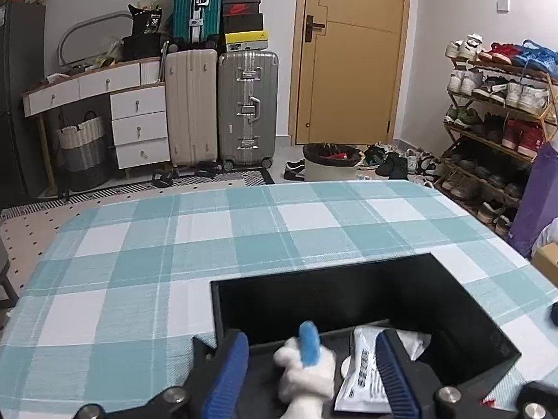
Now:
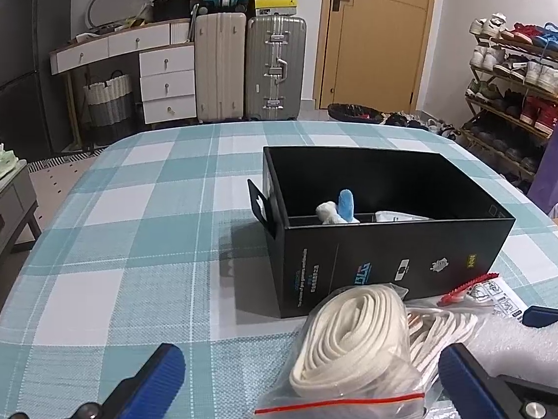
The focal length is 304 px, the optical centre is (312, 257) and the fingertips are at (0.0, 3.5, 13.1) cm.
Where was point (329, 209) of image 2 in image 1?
[290, 355]
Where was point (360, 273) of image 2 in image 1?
out of view
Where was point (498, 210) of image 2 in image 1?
[502, 340]
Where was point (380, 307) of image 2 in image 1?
out of view
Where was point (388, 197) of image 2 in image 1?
[369, 303]
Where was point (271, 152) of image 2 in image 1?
[219, 288]
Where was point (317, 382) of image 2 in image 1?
out of view
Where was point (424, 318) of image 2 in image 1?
out of view
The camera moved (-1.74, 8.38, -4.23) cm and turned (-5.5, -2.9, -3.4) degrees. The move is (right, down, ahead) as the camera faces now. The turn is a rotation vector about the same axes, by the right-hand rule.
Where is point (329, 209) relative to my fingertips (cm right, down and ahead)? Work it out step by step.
Same point in image 1: (290, 355)
Lens distortion: small
With the camera's turn undone = (290, 355) rotated by (5.5, 2.9, 3.4) degrees = (301, 322)
Disparity in y = 322 − 209 = 113 px
Pixels from centre = 322 − 257 = 65 px
Depth = (focal length × move down − pixels from centre × move ahead) ÷ disparity = (304 × 8.38 − 65 × (-4.23)) ÷ 113 = (2547.52 − (-274.95)) ÷ 113 = 2822.47 ÷ 113 = 25.0 cm
Right of the camera = (x − centre x) × depth ÷ focal length = (329 − 312) × 25.0 ÷ 304 = 1.4 cm
Down from the camera = (y − centre y) × depth ÷ focal length = (209 − 257) × 25.0 ÷ 304 = -3.9 cm
From the fingertips = (right, down, depth) − fingertips = (1.4, -3.9, 25.0) − (0.0, 3.5, 13.1) = (1.4, -7.4, 11.9) cm
Between the fingers? no
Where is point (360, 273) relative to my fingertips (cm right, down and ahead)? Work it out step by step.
Same point in image 1: out of view, so can't triangulate
Depth ≈ 18.9 cm
Right of the camera = (x − centre x) × depth ÷ focal length = (360 − 312) × 18.9 ÷ 304 = 3.0 cm
Down from the camera = (y − centre y) × depth ÷ focal length = (273 − 257) × 18.9 ÷ 304 = 1.0 cm
From the fingertips = (right, down, depth) − fingertips = (3.0, 1.0, 18.9) − (0.0, 3.5, 13.1) = (3.0, -2.5, 5.8) cm
Between the fingers? no
